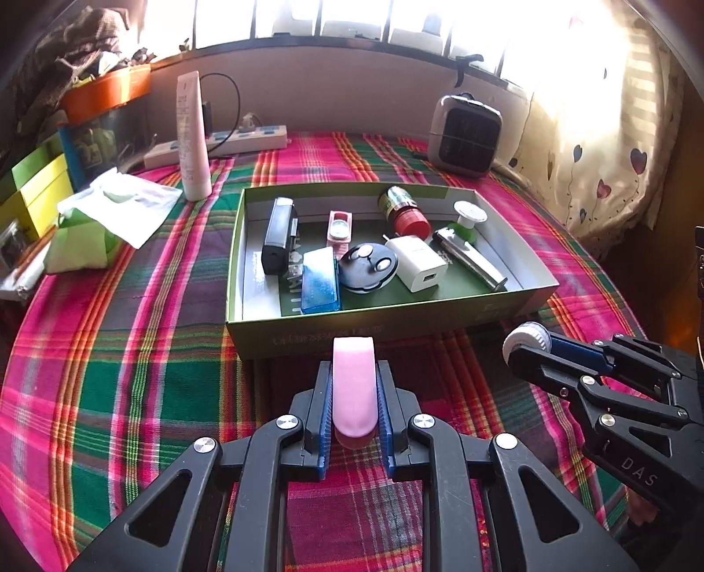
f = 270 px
**Question:** What depth would a depth sensor at the camera report for pixel (365, 332) (cm)? Answer in JSON.
**Answer:** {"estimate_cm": 14.8}

**Question:** Can you tell if pixel (142, 262) is more than 40 centimeters away from the camera? Answer in JSON.
**Answer:** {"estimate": false}

**Question:** What distance is pixel (577, 346) from the camera at (cm)? Answer in JSON.
**Answer:** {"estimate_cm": 11.1}

**Question:** Please report the distance between the lens and pixel (493, 385). [cm] Answer in JSON.
**Answer:** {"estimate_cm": 15.2}

**Question:** Checking: how far is pixel (365, 332) from pixel (477, 443) (cm)? Answer in JSON.
**Answer:** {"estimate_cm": 8.9}

**Question:** in the picture how much farther away pixel (543, 189) is than pixel (290, 341)
[cm] Answer in JSON.
**Answer:** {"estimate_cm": 35.1}

**Question:** Give an estimate of the distance between pixel (543, 189) and pixel (493, 385). [cm] Answer in JSON.
**Answer:** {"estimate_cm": 59.3}

